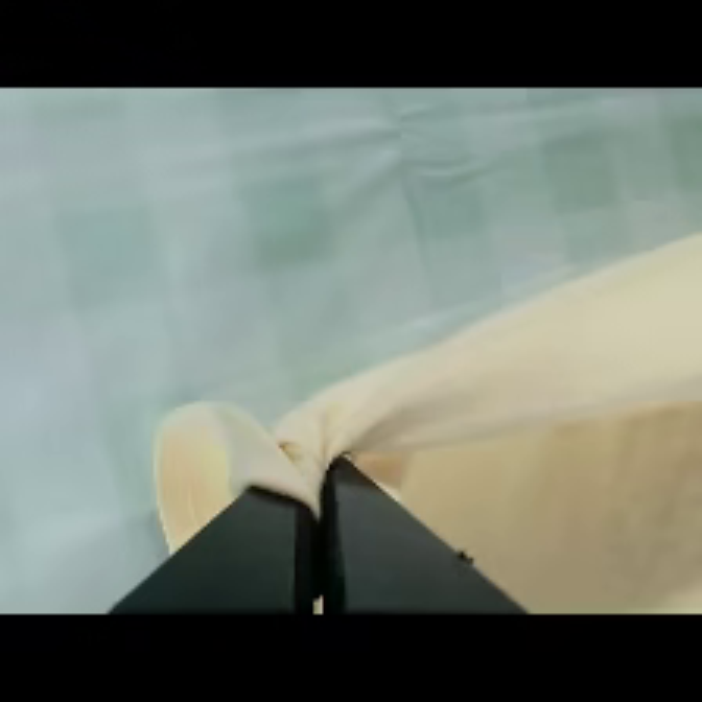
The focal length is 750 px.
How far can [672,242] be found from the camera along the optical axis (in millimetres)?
405

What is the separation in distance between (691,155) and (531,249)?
120mm

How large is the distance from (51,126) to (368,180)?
0.143 metres

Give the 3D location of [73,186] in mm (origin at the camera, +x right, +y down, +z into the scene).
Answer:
(-107, -75, 320)

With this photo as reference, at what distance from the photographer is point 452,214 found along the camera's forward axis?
0.369 m

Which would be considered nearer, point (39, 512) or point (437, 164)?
point (39, 512)

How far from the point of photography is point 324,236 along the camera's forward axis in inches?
13.73

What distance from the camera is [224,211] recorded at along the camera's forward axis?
13.26 inches

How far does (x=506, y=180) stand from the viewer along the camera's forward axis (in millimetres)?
380

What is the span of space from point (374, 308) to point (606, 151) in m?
0.161

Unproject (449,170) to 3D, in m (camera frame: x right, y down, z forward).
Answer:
(0.061, -0.095, 0.372)

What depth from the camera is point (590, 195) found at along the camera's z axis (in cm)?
39.4

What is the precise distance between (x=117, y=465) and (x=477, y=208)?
210 mm

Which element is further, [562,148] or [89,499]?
[562,148]

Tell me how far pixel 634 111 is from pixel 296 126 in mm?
192

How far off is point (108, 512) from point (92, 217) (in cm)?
12.4

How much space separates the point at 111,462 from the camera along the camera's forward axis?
30.8 cm

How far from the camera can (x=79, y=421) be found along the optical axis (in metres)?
0.306

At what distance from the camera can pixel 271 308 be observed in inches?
13.24

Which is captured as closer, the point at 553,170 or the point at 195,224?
the point at 195,224

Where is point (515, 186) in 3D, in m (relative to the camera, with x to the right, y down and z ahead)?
(0.096, -0.090, 0.381)
